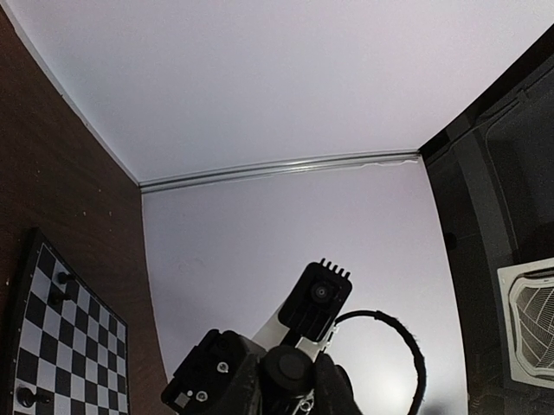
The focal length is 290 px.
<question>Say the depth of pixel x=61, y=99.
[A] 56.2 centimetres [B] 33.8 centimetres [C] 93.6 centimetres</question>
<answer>B</answer>
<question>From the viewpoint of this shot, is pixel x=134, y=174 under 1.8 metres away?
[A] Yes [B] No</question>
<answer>A</answer>
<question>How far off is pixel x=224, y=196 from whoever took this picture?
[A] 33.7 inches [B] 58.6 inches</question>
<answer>A</answer>
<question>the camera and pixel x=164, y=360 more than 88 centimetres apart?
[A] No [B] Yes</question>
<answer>A</answer>
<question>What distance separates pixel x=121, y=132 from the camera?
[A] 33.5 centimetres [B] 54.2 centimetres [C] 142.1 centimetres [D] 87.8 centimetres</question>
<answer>B</answer>
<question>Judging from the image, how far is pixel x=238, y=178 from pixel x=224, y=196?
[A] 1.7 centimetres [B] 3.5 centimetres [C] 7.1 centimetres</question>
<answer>C</answer>
